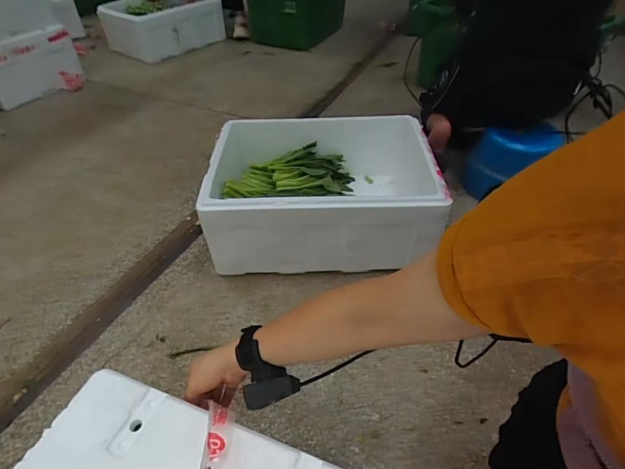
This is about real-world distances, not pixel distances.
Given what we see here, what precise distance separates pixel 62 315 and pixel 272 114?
1.191 m

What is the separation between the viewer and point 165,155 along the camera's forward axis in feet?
4.616

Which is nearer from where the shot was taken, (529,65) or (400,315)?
(400,315)

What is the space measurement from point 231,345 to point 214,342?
1.243 ft

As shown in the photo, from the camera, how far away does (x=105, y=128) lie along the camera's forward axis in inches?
62.24

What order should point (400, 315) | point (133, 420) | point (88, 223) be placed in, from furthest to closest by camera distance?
point (88, 223)
point (133, 420)
point (400, 315)

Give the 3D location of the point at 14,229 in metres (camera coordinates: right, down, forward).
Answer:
(-0.885, -0.016, 1.123)

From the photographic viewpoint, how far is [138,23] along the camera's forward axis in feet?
6.788

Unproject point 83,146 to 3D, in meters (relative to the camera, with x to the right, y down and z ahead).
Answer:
(-0.885, -0.341, 1.463)

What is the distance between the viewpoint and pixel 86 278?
3.289ft

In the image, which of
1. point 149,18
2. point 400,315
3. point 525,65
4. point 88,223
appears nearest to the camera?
point 400,315

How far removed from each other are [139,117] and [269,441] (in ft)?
5.296

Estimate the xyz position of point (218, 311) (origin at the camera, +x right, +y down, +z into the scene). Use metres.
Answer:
(-0.227, 0.188, 0.918)

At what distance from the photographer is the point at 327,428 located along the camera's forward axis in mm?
724

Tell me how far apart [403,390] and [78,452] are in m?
0.573

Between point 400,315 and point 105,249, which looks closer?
point 400,315

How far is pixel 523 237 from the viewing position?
218mm

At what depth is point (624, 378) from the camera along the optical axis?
0.664 feet

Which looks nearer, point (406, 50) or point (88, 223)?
point (88, 223)

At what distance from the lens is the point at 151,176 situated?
129.8 centimetres

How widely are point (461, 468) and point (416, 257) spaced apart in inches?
17.04

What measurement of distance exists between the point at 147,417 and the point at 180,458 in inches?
2.85

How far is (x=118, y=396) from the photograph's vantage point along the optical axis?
503mm
